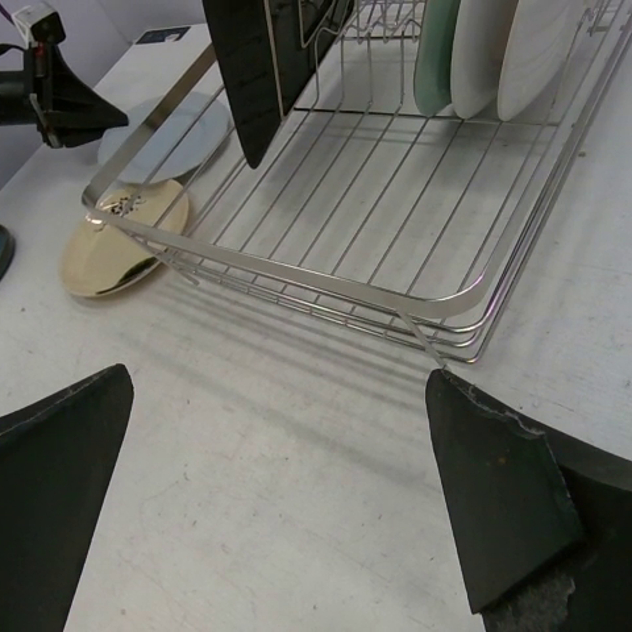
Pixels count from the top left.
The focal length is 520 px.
Question: Which way should the end effector shift to line up with the dish rack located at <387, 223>, left or right?
Answer: right

Question: Which way should the end effector shift to line up with the green plate located at <432, 79>, left or right?
Answer: right

Question: How far forward of the tool tip is the dish rack, along the tool axis? Give it in cm. Number only.
Answer: 23.4

Question: Robot self-check: advance 60 cm in gripper direction; still short of the green plate located at <432, 79>? (Y/N)
Answer: N

